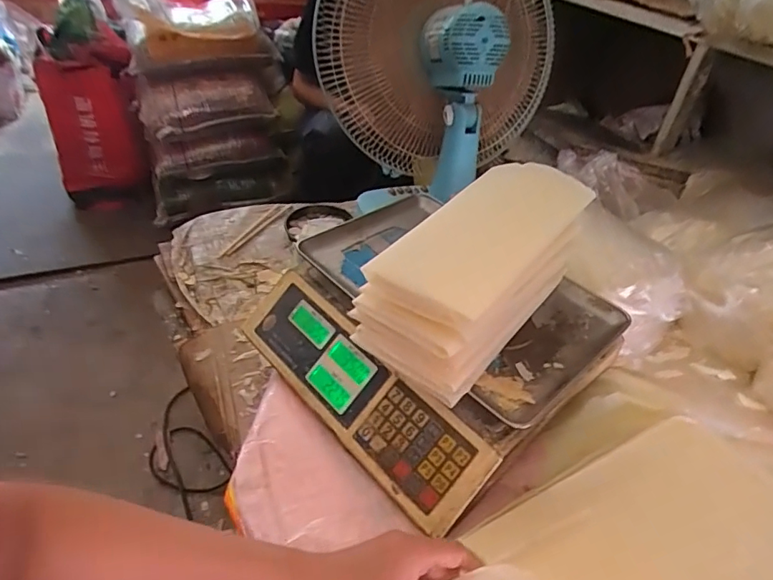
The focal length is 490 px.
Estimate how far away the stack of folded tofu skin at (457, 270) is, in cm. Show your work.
Edges: (557, 169), (389, 368)
Real span ≈ 27.0 cm
Apparent span = √((557 − 389)² + (368 − 169)²) = 260 px
Depth = focal length × real span ÷ apparent span = 490 × 27.0 ÷ 260 = 50.9 cm
